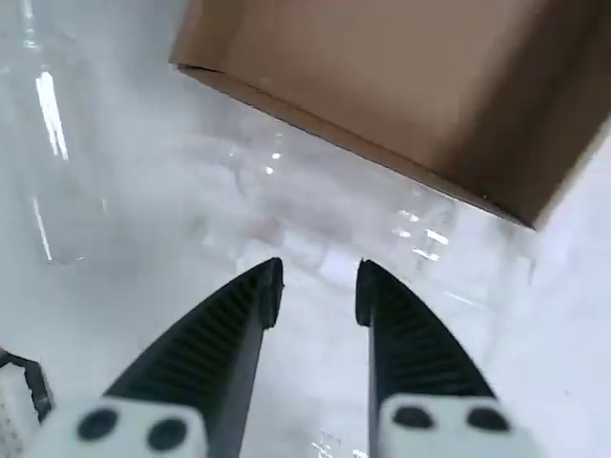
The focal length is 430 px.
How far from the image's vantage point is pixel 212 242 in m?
0.23

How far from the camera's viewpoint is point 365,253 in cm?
22.5

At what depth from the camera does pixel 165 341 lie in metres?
0.10

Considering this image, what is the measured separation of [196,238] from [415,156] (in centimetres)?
11.9

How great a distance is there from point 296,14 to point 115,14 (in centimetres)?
8.3

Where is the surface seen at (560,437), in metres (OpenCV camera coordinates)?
(0.148, 0.125, 0.258)

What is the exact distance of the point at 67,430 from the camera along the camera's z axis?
71mm

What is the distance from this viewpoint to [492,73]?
0.20m

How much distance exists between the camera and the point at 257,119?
0.21 m

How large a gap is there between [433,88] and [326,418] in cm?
19.2

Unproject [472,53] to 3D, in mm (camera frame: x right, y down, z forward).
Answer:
(72, -80, 196)

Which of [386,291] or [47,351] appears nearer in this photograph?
[386,291]

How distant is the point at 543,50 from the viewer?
0.638ft

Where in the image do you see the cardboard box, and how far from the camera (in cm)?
(410, 86), 20.1 cm

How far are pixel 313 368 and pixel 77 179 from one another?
0.528 ft

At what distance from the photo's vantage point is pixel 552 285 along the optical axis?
232 mm

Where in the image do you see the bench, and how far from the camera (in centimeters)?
(563, 315), 23.7 centimeters

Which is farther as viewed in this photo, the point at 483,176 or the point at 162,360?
the point at 483,176

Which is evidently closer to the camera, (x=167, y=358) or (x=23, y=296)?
(x=167, y=358)
